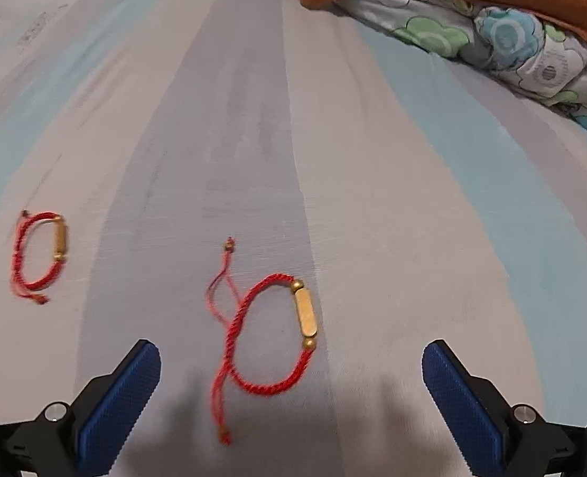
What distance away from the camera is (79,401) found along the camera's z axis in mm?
66

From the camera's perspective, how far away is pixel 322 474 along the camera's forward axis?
137mm

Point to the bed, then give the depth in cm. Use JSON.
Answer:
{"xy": [471, 227], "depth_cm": 24.2}

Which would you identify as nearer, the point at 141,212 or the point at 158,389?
the point at 158,389

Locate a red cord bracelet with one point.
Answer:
(267,338)

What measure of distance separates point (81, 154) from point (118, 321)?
18.9 centimetres

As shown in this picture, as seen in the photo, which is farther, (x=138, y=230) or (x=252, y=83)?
(x=252, y=83)

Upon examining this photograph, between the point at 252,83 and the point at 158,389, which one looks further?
the point at 252,83

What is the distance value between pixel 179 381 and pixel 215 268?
2.92 inches

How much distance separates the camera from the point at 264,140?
283 mm

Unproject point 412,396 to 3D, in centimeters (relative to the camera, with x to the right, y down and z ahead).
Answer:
(7.0, 9.2, 16.4)

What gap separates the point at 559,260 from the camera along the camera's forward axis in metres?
0.23

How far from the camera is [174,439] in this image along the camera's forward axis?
14.0 cm

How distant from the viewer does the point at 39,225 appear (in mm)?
205

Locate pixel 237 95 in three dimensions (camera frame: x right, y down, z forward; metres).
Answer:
(-0.062, -0.159, 0.333)

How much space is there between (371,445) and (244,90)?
356 mm

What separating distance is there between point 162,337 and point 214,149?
0.17m

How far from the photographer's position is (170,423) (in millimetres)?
145

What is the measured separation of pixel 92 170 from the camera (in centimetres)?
24.8
